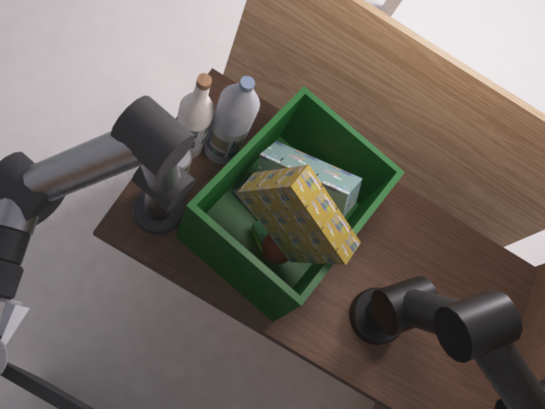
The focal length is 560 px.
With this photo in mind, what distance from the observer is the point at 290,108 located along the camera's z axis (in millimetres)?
1251

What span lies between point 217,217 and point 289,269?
212 mm

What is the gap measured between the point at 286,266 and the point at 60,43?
1.44 m

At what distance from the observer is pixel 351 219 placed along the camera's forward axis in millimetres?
1348

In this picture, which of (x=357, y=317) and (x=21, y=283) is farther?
(x=21, y=283)

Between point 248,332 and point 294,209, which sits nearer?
point 294,209

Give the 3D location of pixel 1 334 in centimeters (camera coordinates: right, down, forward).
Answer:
(-43.4, 20.8, 90.0)

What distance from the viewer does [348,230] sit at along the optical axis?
3.672ft

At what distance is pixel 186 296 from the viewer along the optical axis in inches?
78.49

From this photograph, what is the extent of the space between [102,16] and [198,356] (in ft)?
4.62

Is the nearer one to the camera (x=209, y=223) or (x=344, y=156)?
(x=209, y=223)

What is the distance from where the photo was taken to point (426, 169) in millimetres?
1693

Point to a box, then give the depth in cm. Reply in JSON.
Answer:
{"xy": [300, 215], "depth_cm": 107.8}

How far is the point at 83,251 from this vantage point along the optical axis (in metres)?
1.96

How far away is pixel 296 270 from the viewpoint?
1.35 m

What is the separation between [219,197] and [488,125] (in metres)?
0.70

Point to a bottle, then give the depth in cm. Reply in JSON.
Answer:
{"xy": [197, 112], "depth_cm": 119.4}

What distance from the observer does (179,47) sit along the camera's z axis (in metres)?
2.33

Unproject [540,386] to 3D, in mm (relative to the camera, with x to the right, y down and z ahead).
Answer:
(505, 343, 1060)
